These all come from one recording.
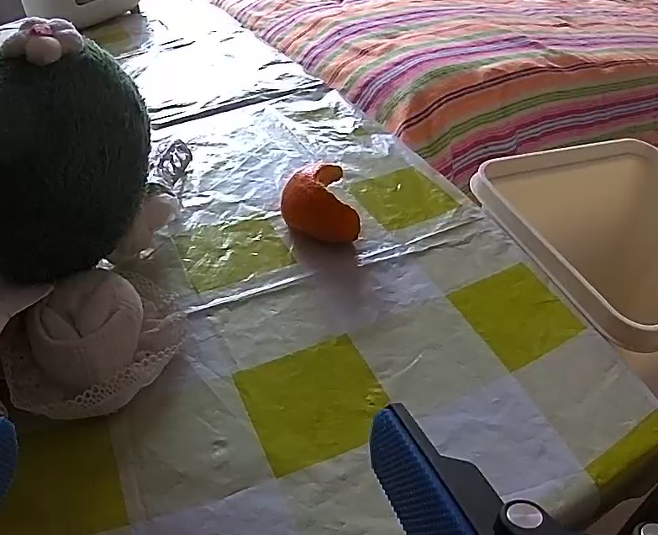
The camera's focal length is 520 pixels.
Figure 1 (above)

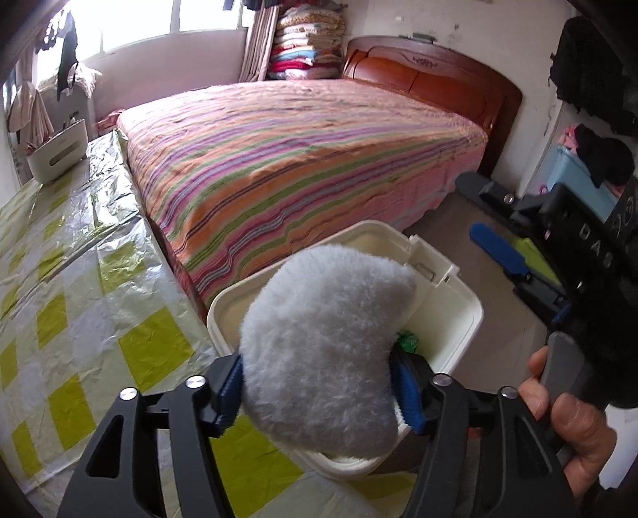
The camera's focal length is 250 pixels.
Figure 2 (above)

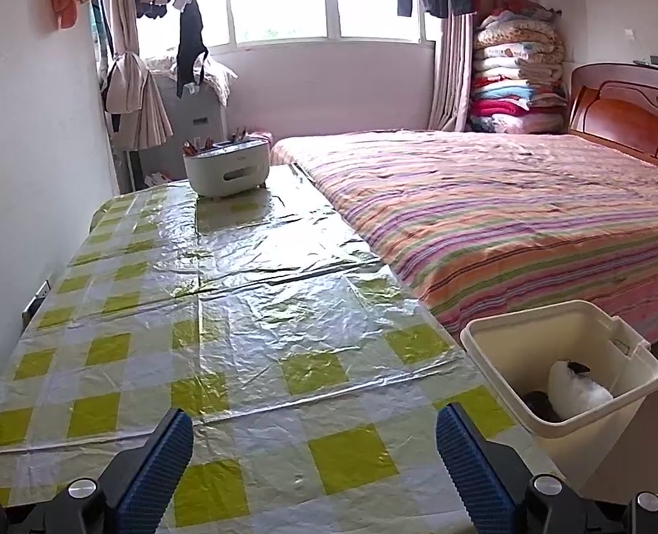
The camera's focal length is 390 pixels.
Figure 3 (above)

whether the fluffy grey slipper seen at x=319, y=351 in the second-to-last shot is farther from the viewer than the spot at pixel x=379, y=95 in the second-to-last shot no
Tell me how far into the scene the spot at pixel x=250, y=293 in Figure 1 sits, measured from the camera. Roughly 9.7 in.
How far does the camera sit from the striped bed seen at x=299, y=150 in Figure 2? Depth: 14.7 in.
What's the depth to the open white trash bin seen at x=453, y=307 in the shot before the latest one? Maybe 8.9 in.
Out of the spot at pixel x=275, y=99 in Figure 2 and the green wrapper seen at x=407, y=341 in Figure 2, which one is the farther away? The spot at pixel x=275, y=99 in Figure 2 is further.
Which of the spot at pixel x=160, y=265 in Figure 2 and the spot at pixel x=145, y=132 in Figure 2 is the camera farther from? The spot at pixel x=145, y=132 in Figure 2 is further away.
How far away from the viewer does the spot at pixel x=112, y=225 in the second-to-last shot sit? It's about 8.9 in away.
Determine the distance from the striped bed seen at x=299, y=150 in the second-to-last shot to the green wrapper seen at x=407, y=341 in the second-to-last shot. ~13.1 in
